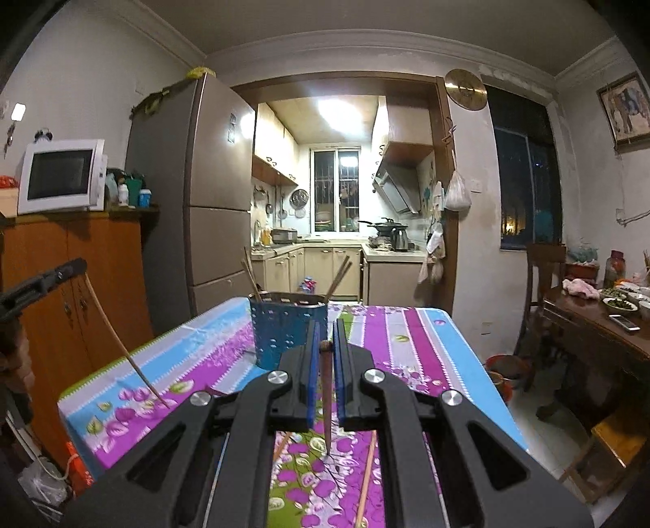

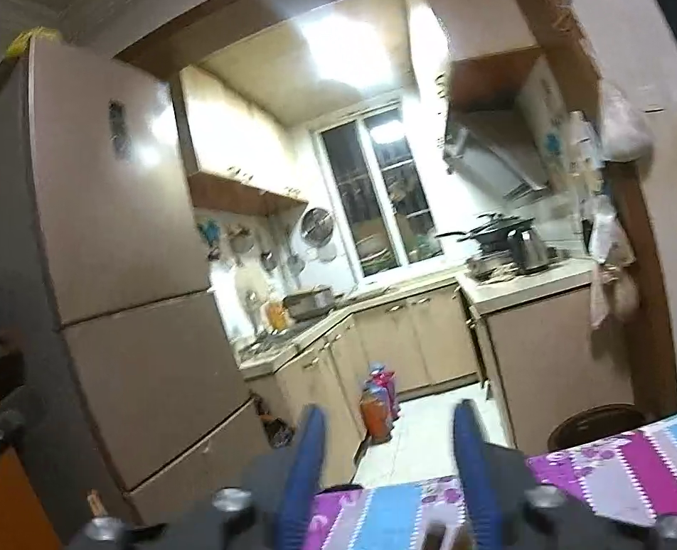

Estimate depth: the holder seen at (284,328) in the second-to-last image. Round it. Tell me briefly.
Its depth is about 0.4 m.
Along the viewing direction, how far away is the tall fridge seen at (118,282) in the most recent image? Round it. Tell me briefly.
It's roughly 0.9 m from the lens.
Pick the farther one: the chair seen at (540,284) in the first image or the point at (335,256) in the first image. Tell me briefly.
I think the point at (335,256) in the first image.
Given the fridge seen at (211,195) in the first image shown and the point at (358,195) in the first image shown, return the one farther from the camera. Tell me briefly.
The point at (358,195) in the first image shown is further away.
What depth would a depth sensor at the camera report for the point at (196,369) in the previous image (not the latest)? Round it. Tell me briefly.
The point at (196,369) in the previous image (not the latest) sits about 0.4 m away.
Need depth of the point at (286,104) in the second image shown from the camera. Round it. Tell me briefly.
Estimated at 3.0 m.
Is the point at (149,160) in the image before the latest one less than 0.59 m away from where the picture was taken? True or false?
False.
